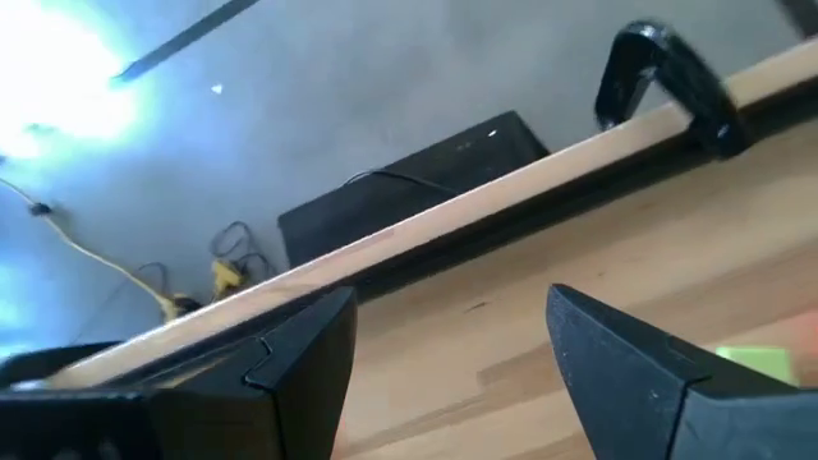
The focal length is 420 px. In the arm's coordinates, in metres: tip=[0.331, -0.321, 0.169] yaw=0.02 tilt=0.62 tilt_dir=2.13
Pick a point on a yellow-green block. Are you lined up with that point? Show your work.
Yellow-green block: pixel (768, 362)
Where the gripper would land if lowered vertically: (524, 299)
Error right in the picture ≈ 0.126 m
Error up in the picture ≈ -0.033 m
Picture right, in the arm's axes = (cos(yaw), sin(yaw)) = (cos(0.02), sin(0.02)) = (1.000, 0.020)
Picture up, in the arm's axes = (-sin(yaw), cos(yaw)) = (-0.020, 1.000)
Move = error right × picture right + error up × picture up = 0.126 × (1.000, 0.020) + (-0.033) × (-0.020, 1.000) = (0.127, -0.030) m
Goal = tip + move = (0.331, -0.321) + (0.127, -0.030) = (0.458, -0.351) m
Distance to move = √(0.127² + (-0.030)²) = 0.130 m
Lined up (within 0.02 m)? 0.130 ≥ 0.02, so no
